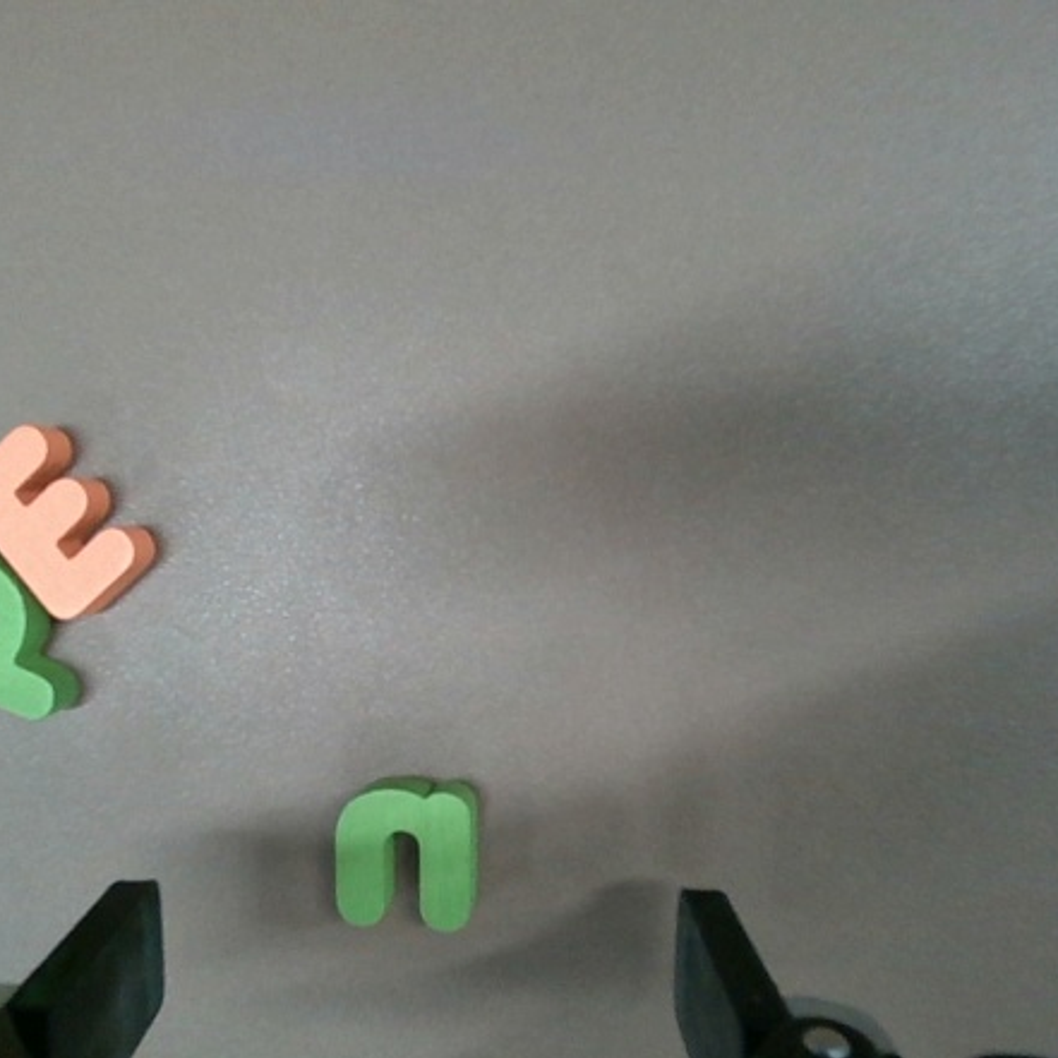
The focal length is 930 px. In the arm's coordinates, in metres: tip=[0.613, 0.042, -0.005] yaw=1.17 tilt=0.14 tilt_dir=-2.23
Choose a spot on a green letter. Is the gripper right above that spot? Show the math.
Green letter: at (435, 814)
Where the gripper would land: (421, 934)
Gap right in the image ≈ 0.005 m
Gap up in the image ≈ 0.025 m
Image right, in the arm's axes = (cos(yaw), sin(yaw)) = (cos(1.17), sin(1.17)) = (0.390, 0.921)
Image up, in the arm's axes = (-sin(yaw), cos(yaw)) = (-0.921, 0.390)
Move = gap right · image right + gap up · image up = 0.005 · (0.390, 0.921) + 0.025 · (-0.921, 0.390) = (-0.021, 0.014) m
New position = tip + move = (0.613, 0.042) + (-0.021, 0.014) = (0.592, 0.056) m
Distance to move = √((-0.021)² + 0.014²) = 0.025 m
Lined up (within 0.02 m)? 0.025 ≥ 0.02, so no
